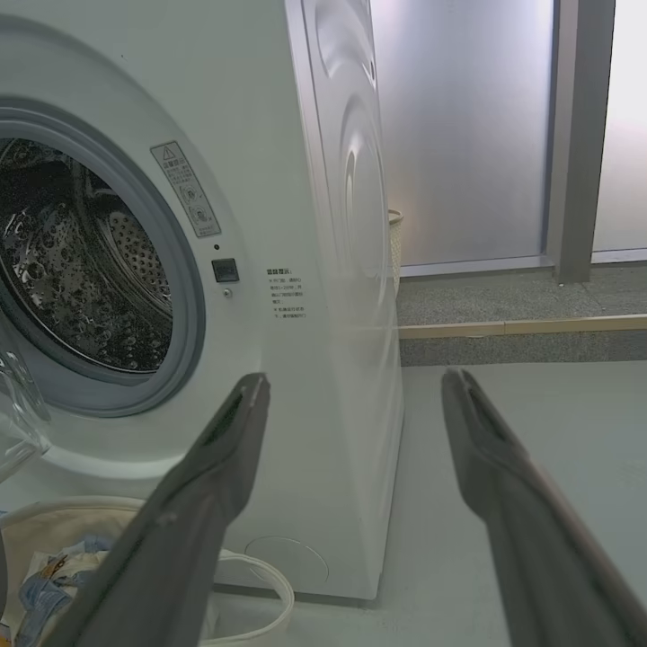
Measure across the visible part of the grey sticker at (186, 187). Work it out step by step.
Real span ~ 8.2 cm
Endpoints: (162, 144), (212, 234)
Span in pixels = sqrt((212 - 162)**2 + (234 - 144)**2) = 103 px
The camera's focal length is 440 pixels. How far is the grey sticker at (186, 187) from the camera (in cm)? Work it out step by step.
Depth = focal length * real span / span in pixels = 440 * 8.2 / 103 = 35.0 cm
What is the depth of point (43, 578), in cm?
42.7
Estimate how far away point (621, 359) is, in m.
1.041
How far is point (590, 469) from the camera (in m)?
0.760
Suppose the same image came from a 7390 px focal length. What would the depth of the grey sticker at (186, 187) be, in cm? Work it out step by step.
Depth = focal length * real span / span in pixels = 7390 * 8.2 / 103 = 588.3 cm
